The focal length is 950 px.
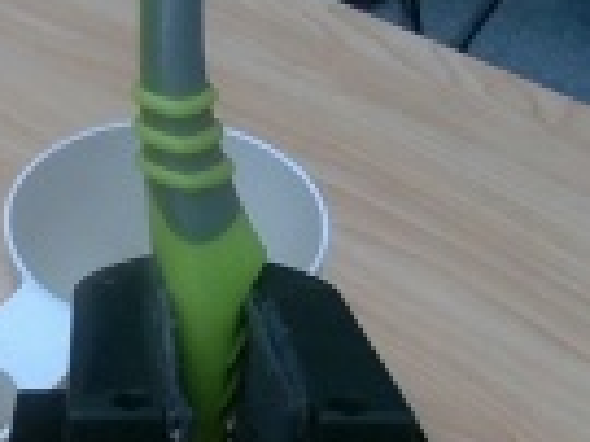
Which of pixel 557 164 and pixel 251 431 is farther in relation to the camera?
pixel 557 164

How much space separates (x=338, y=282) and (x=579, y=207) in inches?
4.25

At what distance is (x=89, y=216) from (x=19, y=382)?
0.255ft

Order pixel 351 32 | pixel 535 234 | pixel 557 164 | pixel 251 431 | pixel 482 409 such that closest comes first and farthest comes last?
pixel 251 431 < pixel 482 409 < pixel 535 234 < pixel 557 164 < pixel 351 32

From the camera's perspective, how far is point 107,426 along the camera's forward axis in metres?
0.074

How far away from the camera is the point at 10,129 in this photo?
1.312 feet

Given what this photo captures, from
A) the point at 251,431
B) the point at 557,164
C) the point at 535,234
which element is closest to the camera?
the point at 251,431

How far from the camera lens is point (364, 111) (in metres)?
0.435

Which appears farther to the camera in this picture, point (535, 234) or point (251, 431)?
point (535, 234)

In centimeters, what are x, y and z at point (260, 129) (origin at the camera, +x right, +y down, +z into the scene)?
(-1.7, -3.9, 41.8)

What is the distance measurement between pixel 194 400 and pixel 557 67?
1669mm

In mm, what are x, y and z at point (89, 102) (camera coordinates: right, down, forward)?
(-92, -53, 420)

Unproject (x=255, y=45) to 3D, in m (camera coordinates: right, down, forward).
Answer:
(-0.021, -0.083, 0.467)

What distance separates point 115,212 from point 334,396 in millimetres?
186

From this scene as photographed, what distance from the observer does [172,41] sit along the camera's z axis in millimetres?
94

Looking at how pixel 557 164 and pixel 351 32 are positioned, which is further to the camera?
pixel 351 32

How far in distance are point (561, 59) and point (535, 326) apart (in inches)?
56.52

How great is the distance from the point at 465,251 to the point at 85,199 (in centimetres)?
17.4

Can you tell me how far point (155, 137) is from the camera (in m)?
0.095

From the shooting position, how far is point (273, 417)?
0.086 meters

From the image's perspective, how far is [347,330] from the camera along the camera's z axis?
0.302ft

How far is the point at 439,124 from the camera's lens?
43.3cm

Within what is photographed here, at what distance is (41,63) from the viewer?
0.440 m
